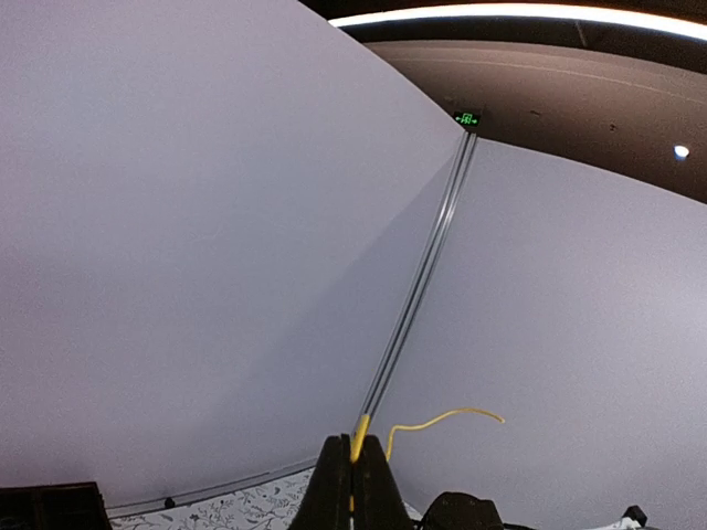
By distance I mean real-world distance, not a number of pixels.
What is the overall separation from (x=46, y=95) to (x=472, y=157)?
0.89m

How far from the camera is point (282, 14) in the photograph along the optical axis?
0.46 metres

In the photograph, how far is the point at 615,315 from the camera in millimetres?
634

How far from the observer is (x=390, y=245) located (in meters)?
0.83

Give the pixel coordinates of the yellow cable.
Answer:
[362, 427]

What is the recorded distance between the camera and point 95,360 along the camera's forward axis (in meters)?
0.46

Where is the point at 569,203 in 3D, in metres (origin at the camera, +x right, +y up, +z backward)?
(0.482, 0.124, -0.727)

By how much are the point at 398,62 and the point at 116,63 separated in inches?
119.30

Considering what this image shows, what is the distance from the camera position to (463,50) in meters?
2.30

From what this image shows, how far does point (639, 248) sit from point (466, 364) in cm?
47.7

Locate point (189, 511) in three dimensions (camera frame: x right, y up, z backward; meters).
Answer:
(-0.326, -0.512, -0.600)

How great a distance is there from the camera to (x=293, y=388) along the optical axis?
0.77 m

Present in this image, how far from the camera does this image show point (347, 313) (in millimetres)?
811

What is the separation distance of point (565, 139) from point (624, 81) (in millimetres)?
1340

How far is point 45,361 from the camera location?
398mm

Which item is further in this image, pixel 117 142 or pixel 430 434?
pixel 430 434

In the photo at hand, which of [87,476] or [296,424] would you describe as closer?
[87,476]

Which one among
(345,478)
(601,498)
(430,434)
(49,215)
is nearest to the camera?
(345,478)
